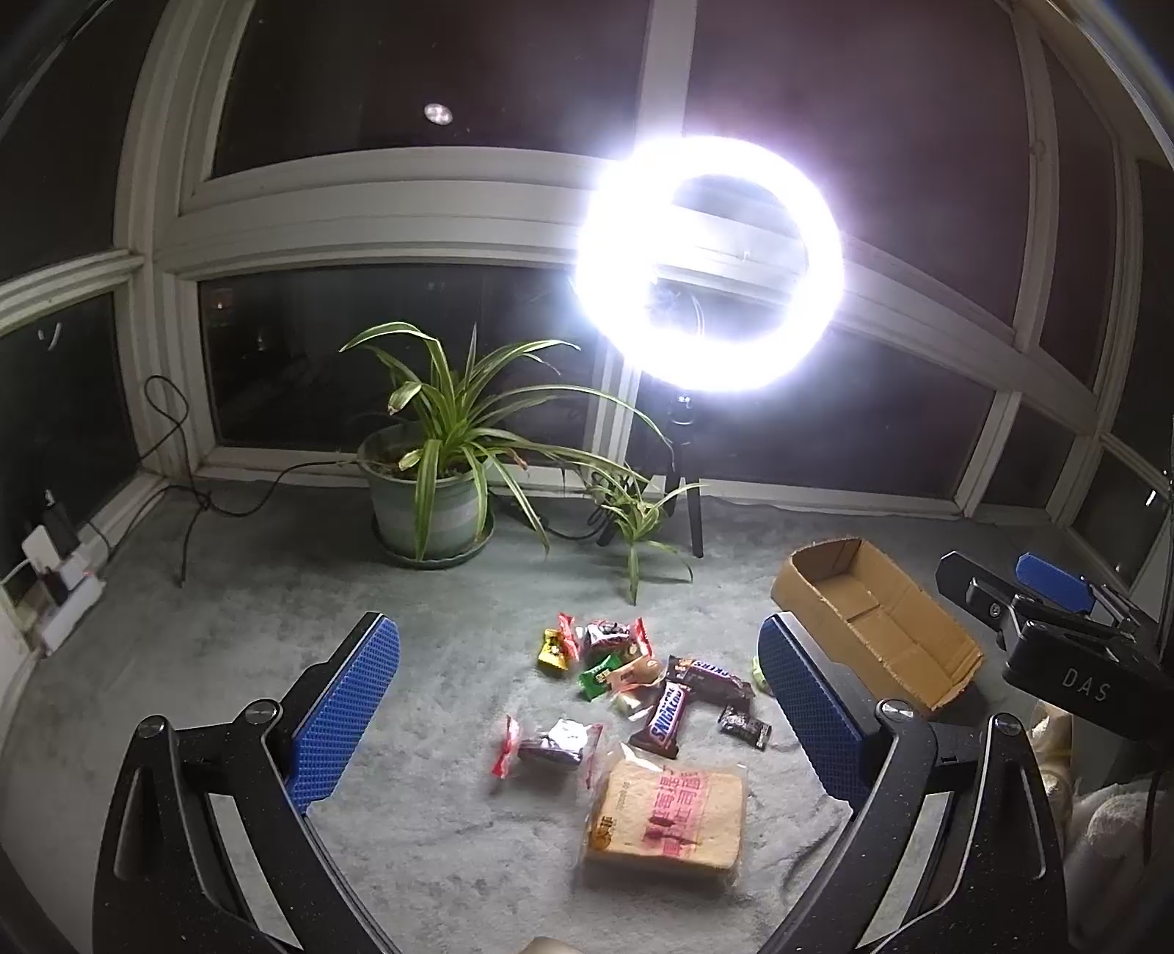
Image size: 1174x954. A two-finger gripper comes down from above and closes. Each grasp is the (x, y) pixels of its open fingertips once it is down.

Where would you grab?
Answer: [[524, 732], [590, 774]]

